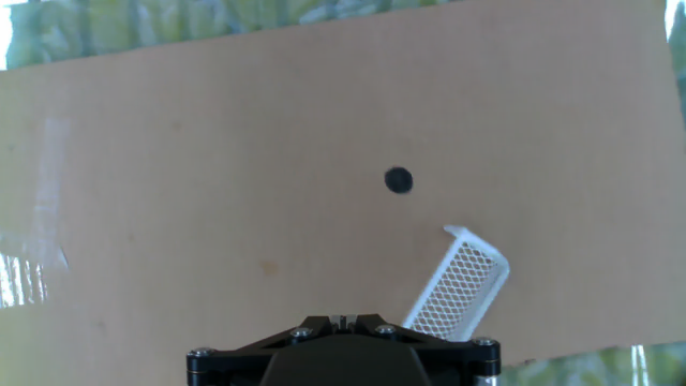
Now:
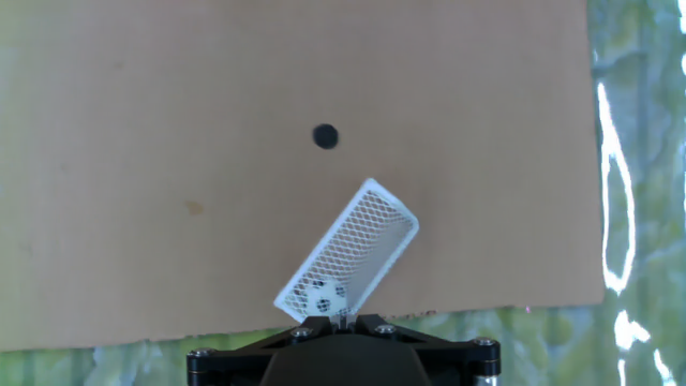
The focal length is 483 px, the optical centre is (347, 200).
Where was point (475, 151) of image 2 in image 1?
[561, 183]
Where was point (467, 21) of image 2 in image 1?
[541, 46]
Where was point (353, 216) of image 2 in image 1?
[449, 271]
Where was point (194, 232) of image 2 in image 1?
[270, 293]
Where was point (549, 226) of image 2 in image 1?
[648, 258]
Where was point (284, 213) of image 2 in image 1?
[362, 266]
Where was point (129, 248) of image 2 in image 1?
[203, 316]
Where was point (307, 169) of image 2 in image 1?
[382, 218]
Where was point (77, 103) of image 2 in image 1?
[139, 169]
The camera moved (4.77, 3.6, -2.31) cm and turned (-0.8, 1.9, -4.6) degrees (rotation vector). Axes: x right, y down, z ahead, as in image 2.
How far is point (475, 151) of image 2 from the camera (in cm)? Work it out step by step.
Match in image 1: (561, 183)
Lens distortion: small
With the camera's turn undone = (561, 183) rotated by (0.8, -1.9, 4.6) degrees = (543, 193)
Shift in x = 543 - 475 = 68 px
Pixels from centre = 543 - 347 = 196 px
Depth = (focal length × move right - pixels from centre × move ahead) / shift = (483 × 4.77 - 196 × (-2.31)) / 68 = (2303.91 - (-452.76)) / 68 = 2756.67 / 68 = 40.5 cm
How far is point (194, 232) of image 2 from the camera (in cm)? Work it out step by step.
Match in image 1: (270, 293)
Lens distortion: small
With the camera's turn undone = (270, 293) rotated by (0.8, -1.9, 4.6) degrees = (247, 279)
Shift in x = 247 - 194 = 53 px
Pixels from centre = 247 - 347 = -100 px
Depth = (focal length × move right - pixels from centre × move ahead) / shift = (483 × 4.77 - (-100) × (-2.31)) / 53 = (2303.91 - 231) / 53 = 2072.91 / 53 = 39.1 cm
